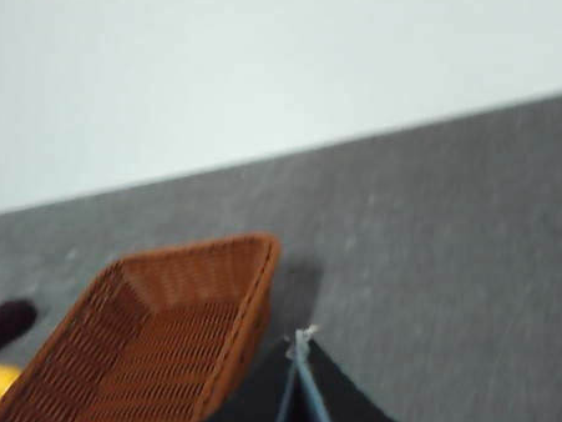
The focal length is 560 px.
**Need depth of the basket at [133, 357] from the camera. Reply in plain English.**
Approximately 51.0 cm.

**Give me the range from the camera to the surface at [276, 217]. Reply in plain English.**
Maybe 67.3 cm.

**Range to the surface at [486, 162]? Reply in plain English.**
I'd estimate 61.9 cm.

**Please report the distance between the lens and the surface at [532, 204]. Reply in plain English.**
Estimated at 52.7 cm.

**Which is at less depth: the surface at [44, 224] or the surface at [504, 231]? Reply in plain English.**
The surface at [504, 231] sits closer.

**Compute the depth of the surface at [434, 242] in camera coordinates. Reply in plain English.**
The depth is 52.7 cm.

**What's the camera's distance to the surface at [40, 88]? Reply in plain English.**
That's 86.5 cm.

